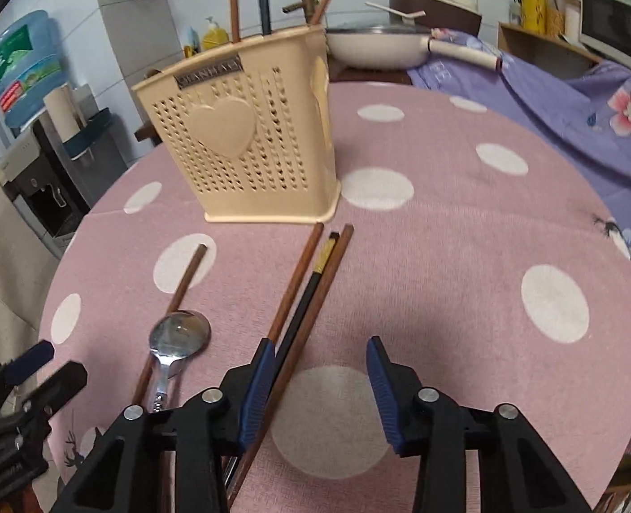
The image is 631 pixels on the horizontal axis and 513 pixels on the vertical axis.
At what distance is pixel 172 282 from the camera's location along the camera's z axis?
222 mm

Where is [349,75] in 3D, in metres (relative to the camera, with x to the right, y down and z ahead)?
(0.078, -0.443, 0.562)

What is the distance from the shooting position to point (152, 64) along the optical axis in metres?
0.664

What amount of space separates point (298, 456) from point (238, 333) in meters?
0.092

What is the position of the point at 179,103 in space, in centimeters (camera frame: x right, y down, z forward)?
(-9.8, -11.1, 15.9)

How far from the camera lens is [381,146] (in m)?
0.305

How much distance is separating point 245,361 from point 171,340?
5.8cm

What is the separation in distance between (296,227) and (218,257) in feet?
0.240

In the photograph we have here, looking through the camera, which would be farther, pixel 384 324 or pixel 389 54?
pixel 389 54

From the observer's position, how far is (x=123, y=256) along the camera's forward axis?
26.2cm

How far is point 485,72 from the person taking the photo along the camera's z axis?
1.437 feet

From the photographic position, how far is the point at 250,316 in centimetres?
18.7

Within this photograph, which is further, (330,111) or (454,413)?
(330,111)

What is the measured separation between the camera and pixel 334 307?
182 millimetres

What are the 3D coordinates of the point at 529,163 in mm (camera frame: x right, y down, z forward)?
(271, -124, 258)

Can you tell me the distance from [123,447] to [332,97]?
0.539 meters

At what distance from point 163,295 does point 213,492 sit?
208mm

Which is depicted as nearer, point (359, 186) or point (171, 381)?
point (171, 381)

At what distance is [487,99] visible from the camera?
46.7 centimetres

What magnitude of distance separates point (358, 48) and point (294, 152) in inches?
21.67

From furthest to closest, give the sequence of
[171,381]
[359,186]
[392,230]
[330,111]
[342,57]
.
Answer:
[342,57] > [330,111] > [359,186] > [392,230] > [171,381]

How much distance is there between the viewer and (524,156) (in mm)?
269

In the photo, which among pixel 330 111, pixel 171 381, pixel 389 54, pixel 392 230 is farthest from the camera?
pixel 389 54
